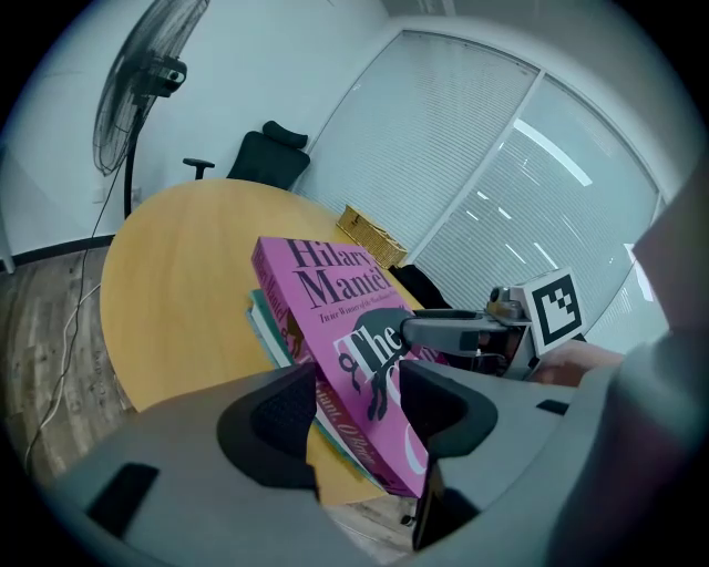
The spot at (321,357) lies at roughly 0.100 meters from the camera.
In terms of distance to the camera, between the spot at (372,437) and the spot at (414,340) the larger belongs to the spot at (414,340).
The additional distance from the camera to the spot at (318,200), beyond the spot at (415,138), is 0.366 meters.
